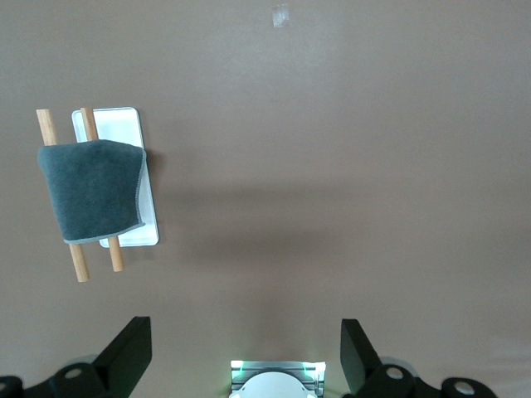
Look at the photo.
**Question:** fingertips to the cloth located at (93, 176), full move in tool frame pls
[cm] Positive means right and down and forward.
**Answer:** (-22.8, -7.4, 27.9)

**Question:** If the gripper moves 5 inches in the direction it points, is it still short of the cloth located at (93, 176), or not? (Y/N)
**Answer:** Y.

